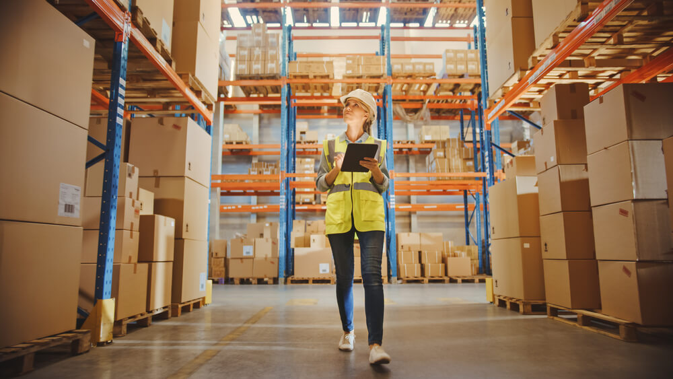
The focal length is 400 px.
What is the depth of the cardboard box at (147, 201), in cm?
421.1
